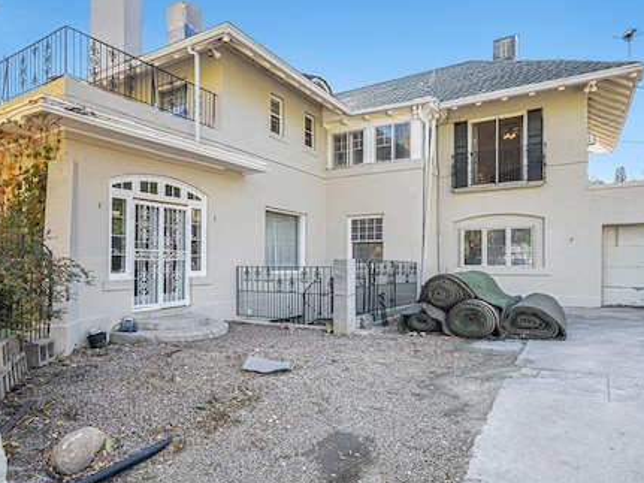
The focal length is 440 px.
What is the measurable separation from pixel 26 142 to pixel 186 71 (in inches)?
173

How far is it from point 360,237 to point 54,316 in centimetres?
916

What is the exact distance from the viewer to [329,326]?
8.45 meters

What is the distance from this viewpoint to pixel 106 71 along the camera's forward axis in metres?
10.1

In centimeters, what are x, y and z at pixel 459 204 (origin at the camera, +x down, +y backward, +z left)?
(-105, -1334, -393)

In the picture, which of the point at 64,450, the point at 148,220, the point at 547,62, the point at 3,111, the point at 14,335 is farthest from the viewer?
the point at 547,62

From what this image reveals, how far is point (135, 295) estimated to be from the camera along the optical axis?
24.7ft

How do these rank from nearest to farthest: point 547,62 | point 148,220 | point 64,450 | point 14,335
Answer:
point 64,450, point 14,335, point 148,220, point 547,62

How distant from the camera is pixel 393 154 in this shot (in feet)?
42.6

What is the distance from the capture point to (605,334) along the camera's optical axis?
325 inches

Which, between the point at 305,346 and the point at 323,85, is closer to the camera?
the point at 305,346

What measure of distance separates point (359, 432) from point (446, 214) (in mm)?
10579

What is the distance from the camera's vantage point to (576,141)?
1222 cm

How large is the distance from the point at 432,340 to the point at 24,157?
297 inches

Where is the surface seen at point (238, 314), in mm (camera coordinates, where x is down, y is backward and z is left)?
(1665, -9703, 1912)

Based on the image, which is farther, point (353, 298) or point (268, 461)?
point (353, 298)

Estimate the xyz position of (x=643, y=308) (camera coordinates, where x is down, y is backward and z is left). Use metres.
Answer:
(1.76, -12.01, -8.11)

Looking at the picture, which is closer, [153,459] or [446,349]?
[153,459]

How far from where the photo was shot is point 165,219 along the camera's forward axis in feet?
26.8

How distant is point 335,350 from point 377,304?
10.5 feet

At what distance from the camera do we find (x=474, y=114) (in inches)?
521

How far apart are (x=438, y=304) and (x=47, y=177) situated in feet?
23.0

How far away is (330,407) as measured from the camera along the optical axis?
4.25m
